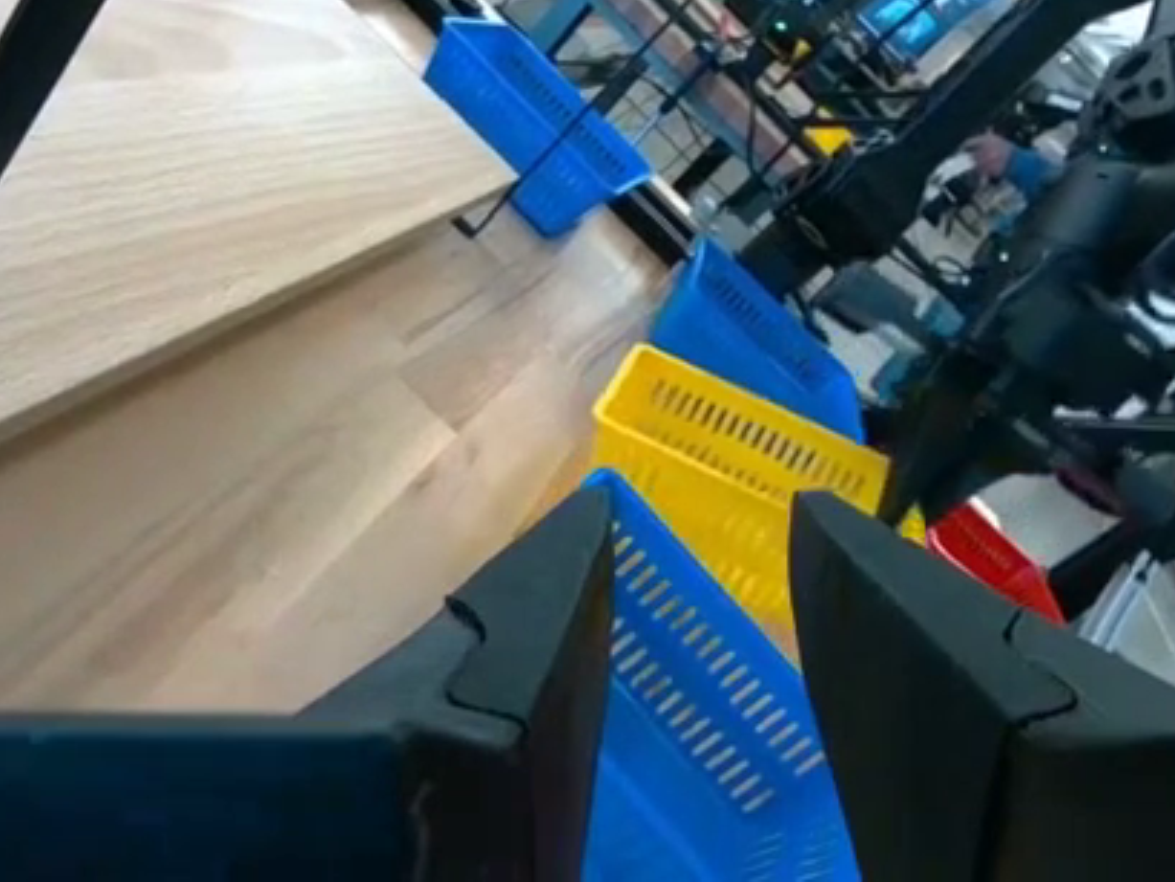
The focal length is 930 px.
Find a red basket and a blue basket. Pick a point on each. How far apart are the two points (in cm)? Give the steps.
Red basket: at (966, 538), depth ~ 71.3 cm
Blue basket: at (495, 79), depth ~ 56.8 cm
Gap in the image plane ~ 45.8 cm
Depth gap = 71.3 - 56.8 = 14.5 cm
Total distance = sqrt(gap in the image plane**2 + depth gap**2) = sqrt(45.8**2 + 14.5**2) = 48.0 cm
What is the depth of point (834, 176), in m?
0.678
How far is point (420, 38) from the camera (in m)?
0.697
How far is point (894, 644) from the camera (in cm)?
7.5
